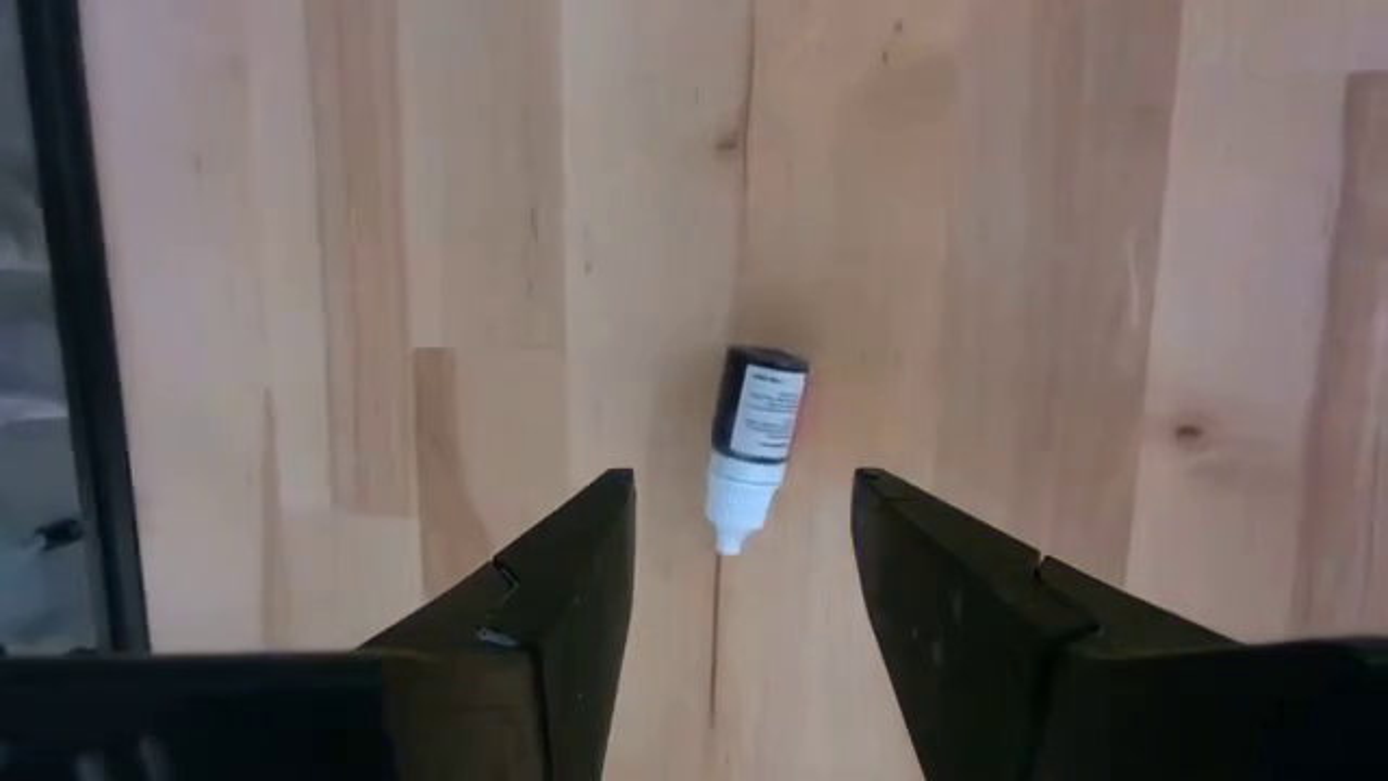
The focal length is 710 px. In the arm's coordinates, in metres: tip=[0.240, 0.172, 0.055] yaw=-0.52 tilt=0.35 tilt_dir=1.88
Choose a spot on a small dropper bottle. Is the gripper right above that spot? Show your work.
Small dropper bottle: at (764, 372)
Going straight down, the gripper lands at: (794, 442)
Gap right in the image ≈ -0.005 m
Gap up in the image ≈ 0.015 m
Image right, in the arm's axes = (cos(yaw), sin(yaw)) = (cos(-0.52), sin(-0.52)) = (0.868, -0.497)
Image up, in the arm's axes = (-sin(yaw), cos(yaw)) = (0.497, 0.868)
Move = gap right * image right + gap up * image up = -0.005 * (0.868, -0.497) + 0.015 * (0.497, 0.868) = (0.003, 0.016) m
Target = tip + move = (0.240, 0.172) + (0.003, 0.016) = (0.243, 0.188) m
Distance to move = sqrt(0.003^2 + 0.016^2) = 0.016 m
Lined up (within 0.02 m)? 0.016 < 0.02, so yes
